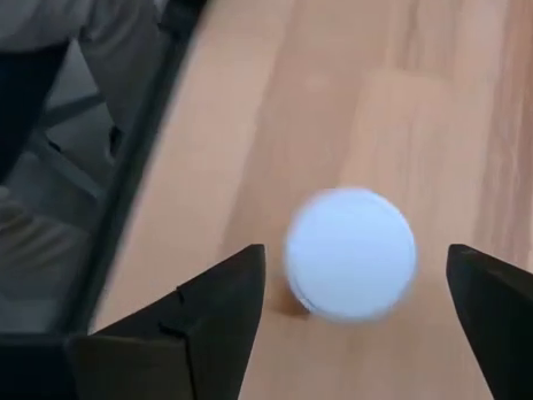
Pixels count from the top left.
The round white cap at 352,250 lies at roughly 0.104m from the camera.
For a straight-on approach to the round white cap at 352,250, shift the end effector 0.001m left and 0.005m up.
